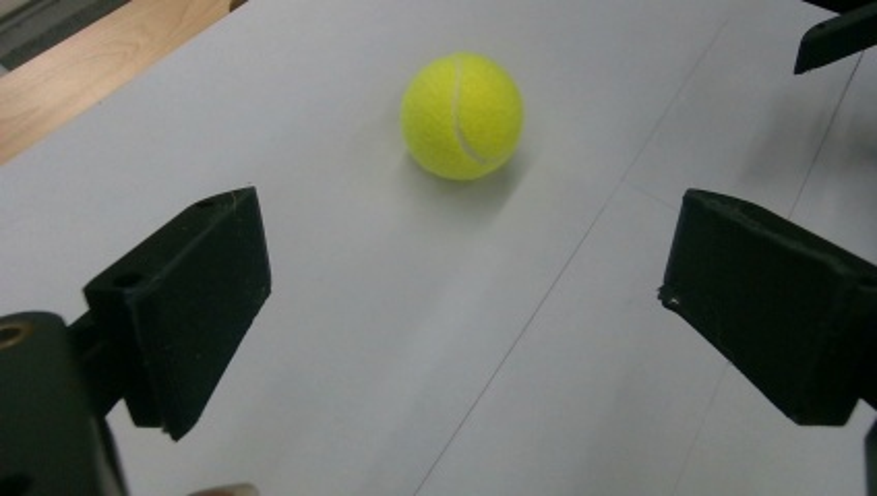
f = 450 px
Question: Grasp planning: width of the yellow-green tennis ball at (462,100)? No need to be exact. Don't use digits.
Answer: Sixty-one millimetres

